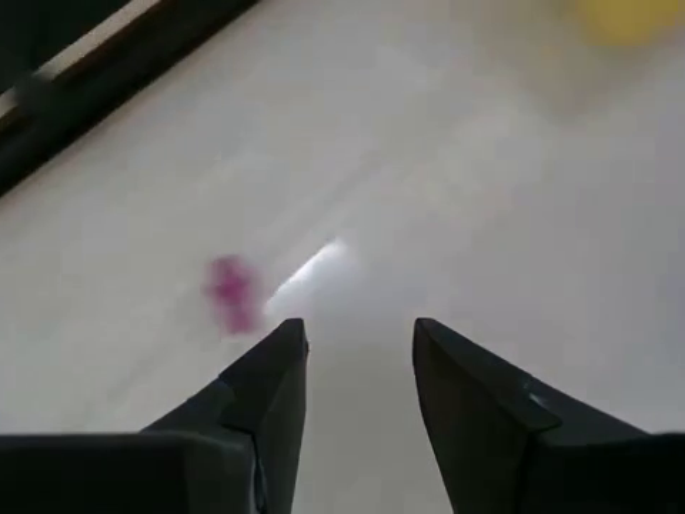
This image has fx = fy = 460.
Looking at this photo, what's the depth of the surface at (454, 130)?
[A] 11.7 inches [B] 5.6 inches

A

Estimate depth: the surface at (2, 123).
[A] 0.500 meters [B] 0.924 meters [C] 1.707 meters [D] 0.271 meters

D

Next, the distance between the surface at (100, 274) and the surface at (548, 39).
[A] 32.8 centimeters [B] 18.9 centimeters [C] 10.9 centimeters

A

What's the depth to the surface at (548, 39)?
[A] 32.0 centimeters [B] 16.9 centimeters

A

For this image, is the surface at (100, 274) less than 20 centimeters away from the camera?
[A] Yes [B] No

B

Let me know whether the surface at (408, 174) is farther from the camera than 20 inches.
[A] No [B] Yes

A

